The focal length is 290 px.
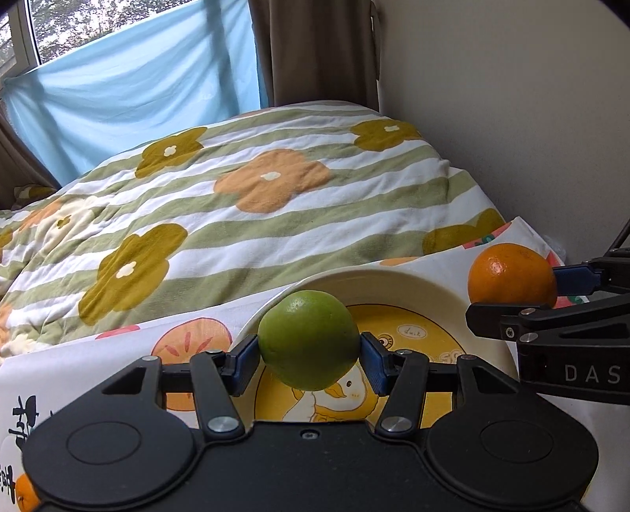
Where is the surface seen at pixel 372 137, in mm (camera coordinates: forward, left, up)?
(791, -184, 401)

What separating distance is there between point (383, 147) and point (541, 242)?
60.0cm

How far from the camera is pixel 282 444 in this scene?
0.184 ft

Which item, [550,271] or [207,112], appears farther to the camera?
[207,112]

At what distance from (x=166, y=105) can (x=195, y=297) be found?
1118 mm

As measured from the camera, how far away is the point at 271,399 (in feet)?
0.62

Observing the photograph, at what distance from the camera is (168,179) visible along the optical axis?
2.492 ft

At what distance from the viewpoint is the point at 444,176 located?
617 millimetres

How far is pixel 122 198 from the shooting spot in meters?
0.75

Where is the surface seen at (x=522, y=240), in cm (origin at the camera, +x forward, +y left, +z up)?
(24.7, -22.1, 3.5)

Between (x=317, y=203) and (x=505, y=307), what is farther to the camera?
(x=317, y=203)

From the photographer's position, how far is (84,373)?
0.689ft

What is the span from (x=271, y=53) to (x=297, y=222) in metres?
0.89

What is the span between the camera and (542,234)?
1.978 ft

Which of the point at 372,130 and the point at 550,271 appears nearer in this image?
the point at 550,271

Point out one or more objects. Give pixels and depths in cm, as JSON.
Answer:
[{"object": "green round fruit", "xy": [309, 339], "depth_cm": 12.5}, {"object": "white cloth", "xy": [99, 362], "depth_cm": 21.8}, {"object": "cream plate", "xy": [417, 286], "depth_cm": 21.3}]

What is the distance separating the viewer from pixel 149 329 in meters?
0.24

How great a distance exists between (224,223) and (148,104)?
3.223 ft
